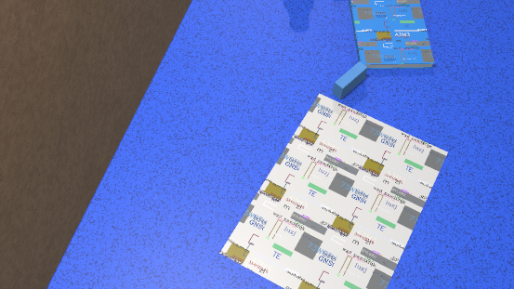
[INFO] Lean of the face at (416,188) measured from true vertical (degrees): 90 degrees
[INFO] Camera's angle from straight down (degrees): 31 degrees
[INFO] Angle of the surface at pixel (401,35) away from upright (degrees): 90 degrees
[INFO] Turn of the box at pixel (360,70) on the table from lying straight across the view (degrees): 45 degrees
